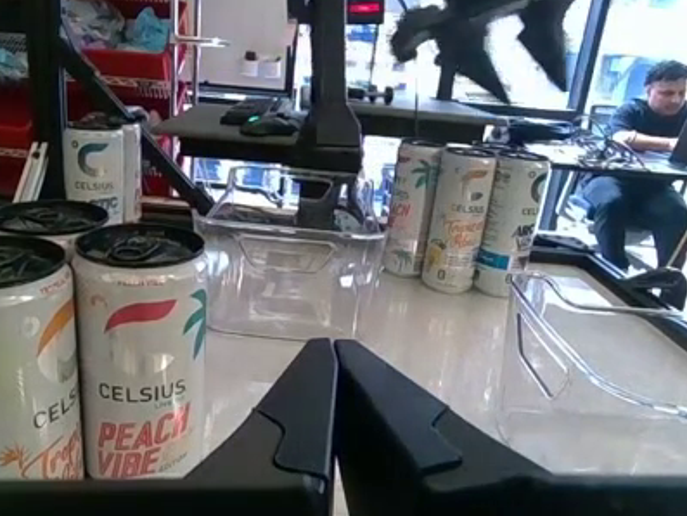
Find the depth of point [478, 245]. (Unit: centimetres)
66.7 centimetres.
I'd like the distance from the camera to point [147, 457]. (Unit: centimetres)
24.7 centimetres.
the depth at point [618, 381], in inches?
19.4 inches.
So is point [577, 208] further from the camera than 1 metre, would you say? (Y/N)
Y.
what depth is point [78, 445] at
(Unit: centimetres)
23.8 centimetres.
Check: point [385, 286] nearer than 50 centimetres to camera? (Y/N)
N.
